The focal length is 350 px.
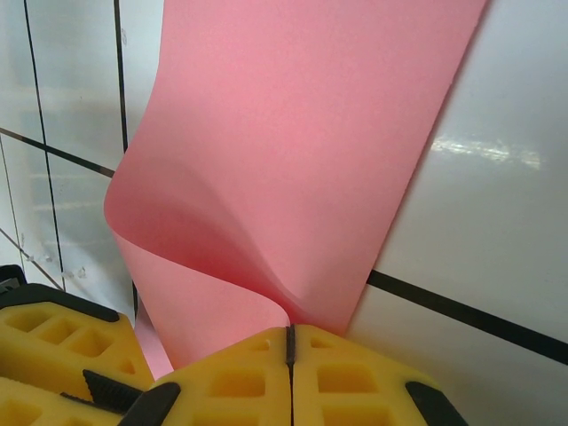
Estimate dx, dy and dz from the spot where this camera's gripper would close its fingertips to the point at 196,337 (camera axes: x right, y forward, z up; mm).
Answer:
(-35, 39, -11)

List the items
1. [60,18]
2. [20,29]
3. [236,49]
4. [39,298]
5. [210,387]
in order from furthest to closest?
[20,29] > [60,18] > [39,298] > [236,49] > [210,387]

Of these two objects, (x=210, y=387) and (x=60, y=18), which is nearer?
(x=210, y=387)

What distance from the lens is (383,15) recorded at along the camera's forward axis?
0.07 metres

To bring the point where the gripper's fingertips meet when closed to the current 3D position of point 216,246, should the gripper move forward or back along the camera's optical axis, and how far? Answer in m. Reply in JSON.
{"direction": "forward", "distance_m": 0.022}

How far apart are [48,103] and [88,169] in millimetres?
54

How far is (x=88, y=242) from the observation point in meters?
0.20

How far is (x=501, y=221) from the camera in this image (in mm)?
63

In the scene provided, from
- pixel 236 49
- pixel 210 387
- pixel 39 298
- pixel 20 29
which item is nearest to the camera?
pixel 210 387

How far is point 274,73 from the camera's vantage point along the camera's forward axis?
0.09 m

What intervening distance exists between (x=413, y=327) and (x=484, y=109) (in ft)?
0.15

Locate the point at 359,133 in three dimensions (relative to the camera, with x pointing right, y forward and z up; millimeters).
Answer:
(17, 77, 18)

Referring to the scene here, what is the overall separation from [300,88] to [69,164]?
0.16 meters

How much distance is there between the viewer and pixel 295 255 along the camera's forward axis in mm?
96

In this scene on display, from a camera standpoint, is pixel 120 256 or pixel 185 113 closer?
pixel 185 113

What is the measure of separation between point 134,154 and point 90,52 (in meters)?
0.06

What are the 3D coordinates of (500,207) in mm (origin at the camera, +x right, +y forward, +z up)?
(39, 63, 2)

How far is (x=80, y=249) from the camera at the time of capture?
0.670ft

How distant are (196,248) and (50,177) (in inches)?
5.98

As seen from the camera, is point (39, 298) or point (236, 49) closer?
point (236, 49)

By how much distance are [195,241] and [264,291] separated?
0.106 feet

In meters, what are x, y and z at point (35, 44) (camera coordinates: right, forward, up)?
(-0.135, 0.188, 0.093)

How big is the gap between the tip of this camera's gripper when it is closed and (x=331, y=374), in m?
0.02

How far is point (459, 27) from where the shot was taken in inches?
2.40

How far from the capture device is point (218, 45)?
99mm

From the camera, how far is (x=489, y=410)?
7.1 centimetres

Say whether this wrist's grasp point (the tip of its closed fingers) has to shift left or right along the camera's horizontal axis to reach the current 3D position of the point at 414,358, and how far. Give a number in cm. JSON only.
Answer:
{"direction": "right", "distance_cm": 2.8}
